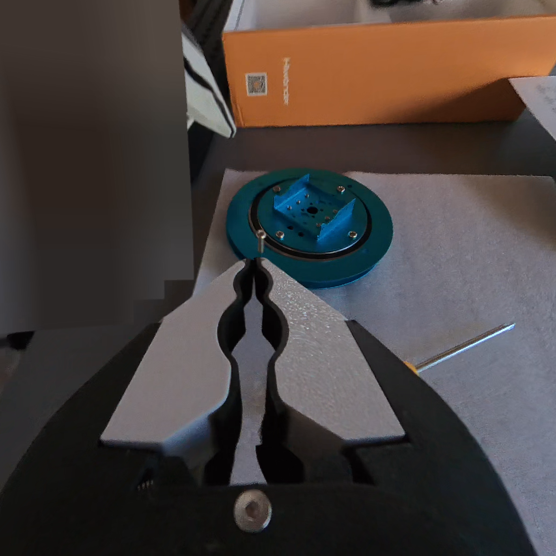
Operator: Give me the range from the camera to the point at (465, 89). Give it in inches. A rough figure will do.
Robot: I'd say 12 in.
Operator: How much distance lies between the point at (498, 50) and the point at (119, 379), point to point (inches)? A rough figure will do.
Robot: I get 15 in.
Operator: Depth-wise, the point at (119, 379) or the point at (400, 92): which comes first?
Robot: The point at (119, 379).
